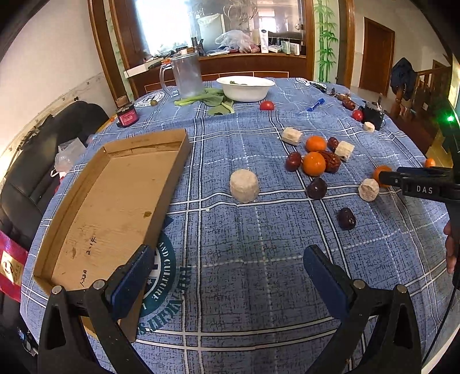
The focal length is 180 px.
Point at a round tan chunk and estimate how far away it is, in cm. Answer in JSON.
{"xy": [245, 190], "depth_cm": 19.4}
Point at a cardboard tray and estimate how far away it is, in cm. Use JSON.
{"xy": [114, 209], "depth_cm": 22.1}
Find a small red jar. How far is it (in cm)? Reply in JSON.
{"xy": [126, 113], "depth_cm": 39.6}
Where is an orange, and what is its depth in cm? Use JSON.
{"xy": [313, 165], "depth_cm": 21.2}
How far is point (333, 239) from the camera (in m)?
0.16
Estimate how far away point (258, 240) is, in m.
0.18
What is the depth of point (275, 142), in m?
0.28
